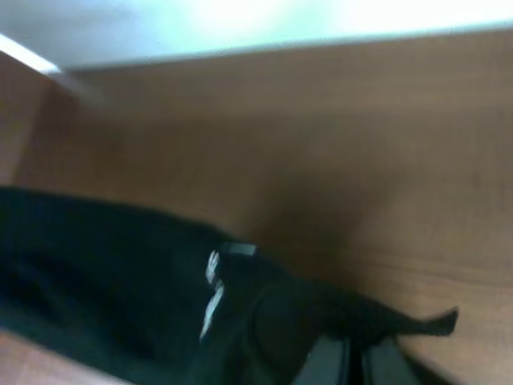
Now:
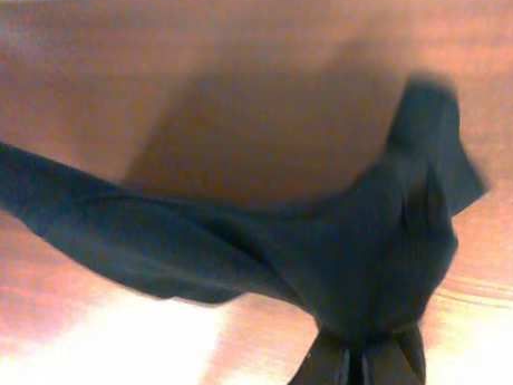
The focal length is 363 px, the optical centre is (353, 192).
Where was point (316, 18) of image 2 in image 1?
[344, 74]
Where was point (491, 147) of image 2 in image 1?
[483, 164]
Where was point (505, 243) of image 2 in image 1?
[499, 239]
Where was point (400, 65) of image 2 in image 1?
[410, 105]
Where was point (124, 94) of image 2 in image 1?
[188, 133]
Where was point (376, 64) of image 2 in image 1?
[391, 105]
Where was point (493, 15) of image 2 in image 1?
[481, 68]
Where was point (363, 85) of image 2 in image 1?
[380, 121]
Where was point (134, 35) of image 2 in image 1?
[201, 89]
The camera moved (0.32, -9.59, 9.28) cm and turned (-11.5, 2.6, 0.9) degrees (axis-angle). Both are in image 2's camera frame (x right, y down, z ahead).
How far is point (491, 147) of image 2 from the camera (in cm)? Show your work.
In image 1: (483, 164)
Lens distortion: small
Corrected for the turn = (483, 164) rotated by (11.5, -2.6, -0.9) degrees = (468, 88)
Shift in y = 88 − 147 = -59 px
Pixels from centre = 88 − 192 = -104 px
Depth = (focal length × move down − pixels from centre × move ahead) ÷ shift = (363 × (-9.59) − (-104) × 9.28) ÷ (-59) = (-3481.17 − (-965.12)) ÷ (-59) = -2516.05 ÷ (-59) = 42.6 cm
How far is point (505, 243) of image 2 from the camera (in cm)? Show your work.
In image 1: (499, 239)
Lens distortion: small
Corrected for the turn = (499, 239) rotated by (11.5, -2.6, -0.9) degrees = (480, 164)
Shift in y = 164 − 243 = -79 px
Pixels from centre = 164 − 192 = -28 px
Depth = (focal length × move down − pixels from centre × move ahead) ÷ shift = (363 × (-9.59) − (-28) × 9.28) ÷ (-79) = (-3481.17 − (-259.84)) ÷ (-79) = -3221.33 ÷ (-79) = 40.8 cm
